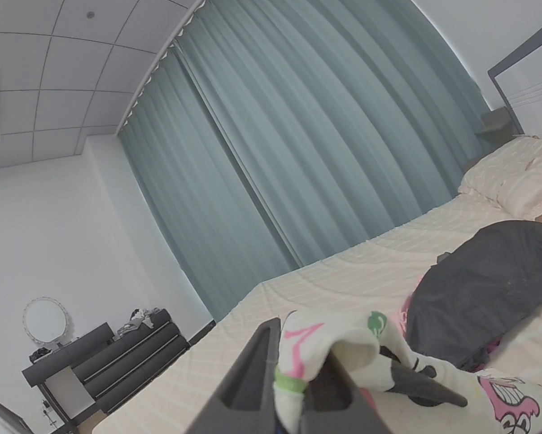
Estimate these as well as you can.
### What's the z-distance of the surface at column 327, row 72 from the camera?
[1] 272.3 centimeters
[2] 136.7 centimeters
2

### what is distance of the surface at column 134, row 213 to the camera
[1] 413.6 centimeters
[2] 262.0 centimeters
2

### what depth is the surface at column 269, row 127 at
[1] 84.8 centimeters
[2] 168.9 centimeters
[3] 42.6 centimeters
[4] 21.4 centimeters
2

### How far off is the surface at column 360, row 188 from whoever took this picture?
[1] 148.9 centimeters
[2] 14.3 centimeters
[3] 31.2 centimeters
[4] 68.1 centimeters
1

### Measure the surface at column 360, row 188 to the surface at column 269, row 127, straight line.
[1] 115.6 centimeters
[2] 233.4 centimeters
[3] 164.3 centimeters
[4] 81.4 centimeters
4

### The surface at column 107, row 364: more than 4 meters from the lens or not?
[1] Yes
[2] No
2

